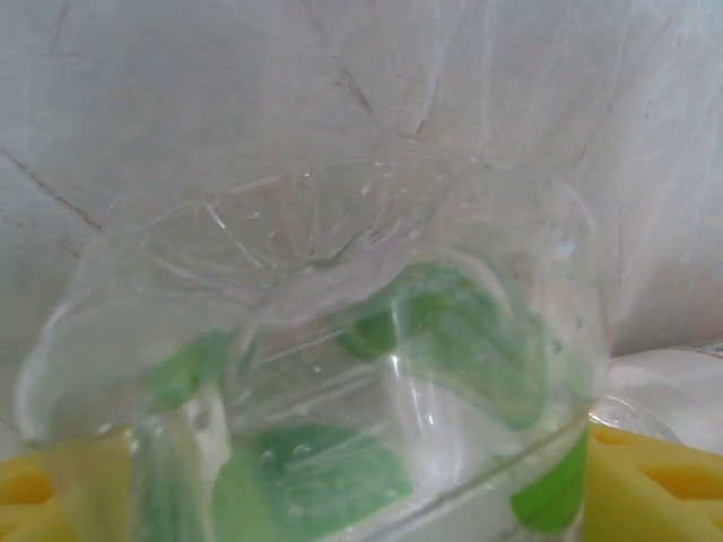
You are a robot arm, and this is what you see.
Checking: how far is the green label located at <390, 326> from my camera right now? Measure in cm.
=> 8 centimetres
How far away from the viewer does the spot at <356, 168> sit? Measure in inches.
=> 3 inches
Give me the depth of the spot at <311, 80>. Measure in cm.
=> 7 centimetres
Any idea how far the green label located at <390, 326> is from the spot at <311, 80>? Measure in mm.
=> 46 millimetres
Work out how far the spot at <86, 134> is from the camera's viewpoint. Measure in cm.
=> 7 centimetres
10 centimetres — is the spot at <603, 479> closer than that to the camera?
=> yes
